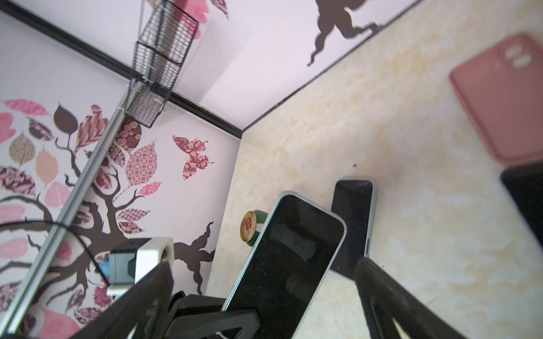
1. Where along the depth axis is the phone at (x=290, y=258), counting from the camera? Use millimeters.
182 mm
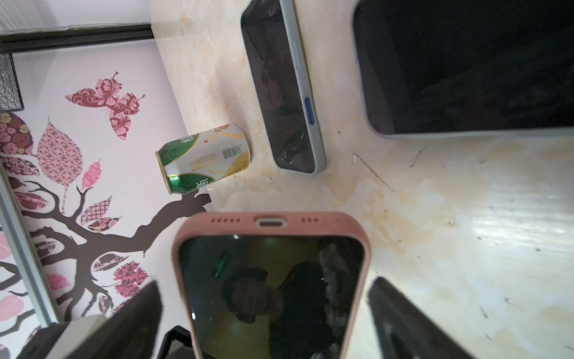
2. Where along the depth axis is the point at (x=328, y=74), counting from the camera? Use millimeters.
164 mm
